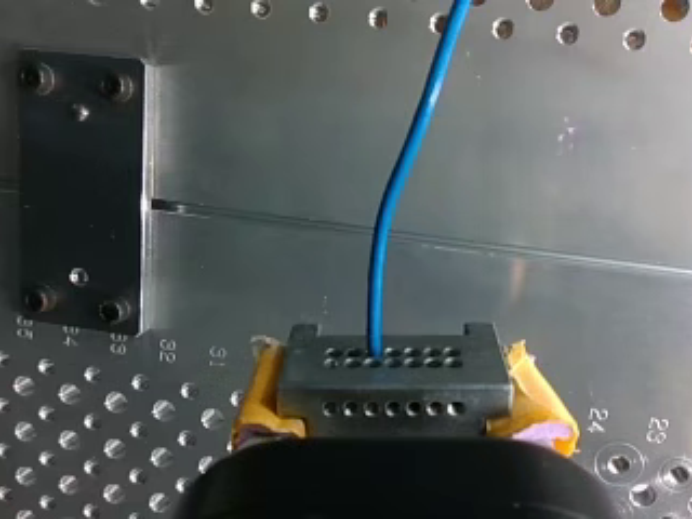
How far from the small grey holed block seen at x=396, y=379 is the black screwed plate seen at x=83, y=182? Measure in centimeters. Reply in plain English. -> The Euclidean distance from the black screwed plate seen at x=83, y=182 to the small grey holed block seen at x=396, y=379 measures 16.9cm.
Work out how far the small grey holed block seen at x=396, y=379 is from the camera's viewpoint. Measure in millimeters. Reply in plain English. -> The depth of the small grey holed block seen at x=396, y=379 is 120mm.
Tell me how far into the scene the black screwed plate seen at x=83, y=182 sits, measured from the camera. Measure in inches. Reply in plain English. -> The black screwed plate seen at x=83, y=182 appears at a camera distance of 9.3in.
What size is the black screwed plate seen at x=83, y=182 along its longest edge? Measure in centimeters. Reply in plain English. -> The true length of the black screwed plate seen at x=83, y=182, not its pixel size, is 9.9cm.
